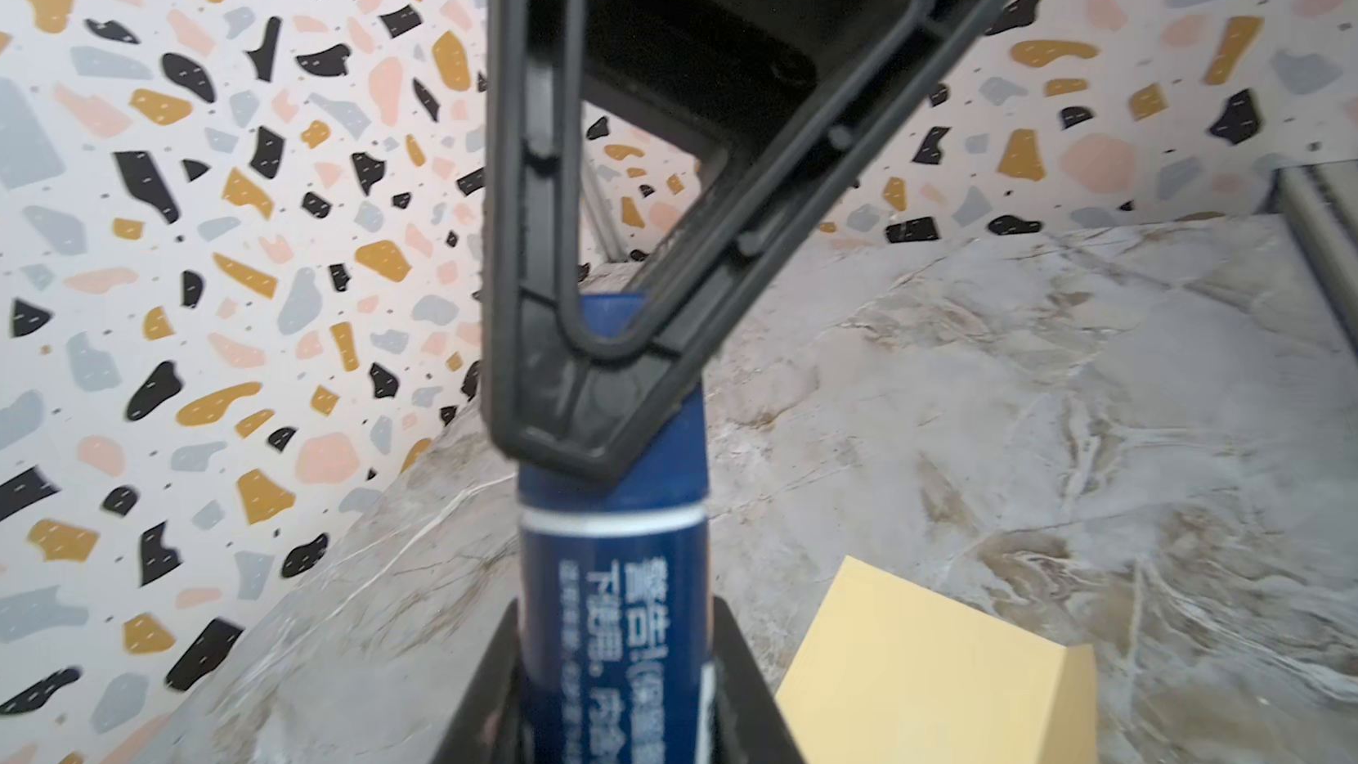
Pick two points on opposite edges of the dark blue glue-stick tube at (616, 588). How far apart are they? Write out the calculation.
Real span ≈ 2.3 cm
Endpoints: (522, 592), (709, 586)
Span in pixels = √((709 − 522)² + (592 − 586)²) = 187 px
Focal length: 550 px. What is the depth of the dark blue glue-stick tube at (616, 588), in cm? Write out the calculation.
Depth = focal length × real span ÷ span in pixels = 550 × 2.3 ÷ 187 = 6.8 cm
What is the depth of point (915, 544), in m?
0.33
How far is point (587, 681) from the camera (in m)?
0.06
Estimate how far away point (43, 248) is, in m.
0.41
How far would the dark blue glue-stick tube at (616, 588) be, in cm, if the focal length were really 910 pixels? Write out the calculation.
Depth = focal length × real span ÷ span in pixels = 910 × 2.3 ÷ 187 = 11.2 cm
